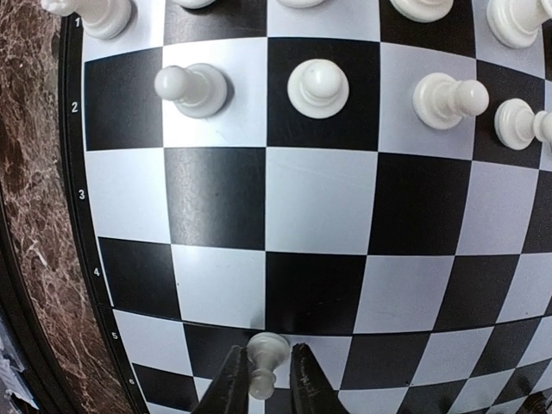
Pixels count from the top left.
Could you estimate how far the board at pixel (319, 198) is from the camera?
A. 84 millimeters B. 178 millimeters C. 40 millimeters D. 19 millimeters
A

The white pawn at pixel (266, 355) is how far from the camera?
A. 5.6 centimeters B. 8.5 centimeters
B

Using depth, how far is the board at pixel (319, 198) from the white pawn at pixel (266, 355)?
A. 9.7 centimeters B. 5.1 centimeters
B

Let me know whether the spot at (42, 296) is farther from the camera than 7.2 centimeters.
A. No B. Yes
B

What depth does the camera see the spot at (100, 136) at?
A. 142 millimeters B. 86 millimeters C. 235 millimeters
B

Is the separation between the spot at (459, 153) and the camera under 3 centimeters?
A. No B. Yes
A

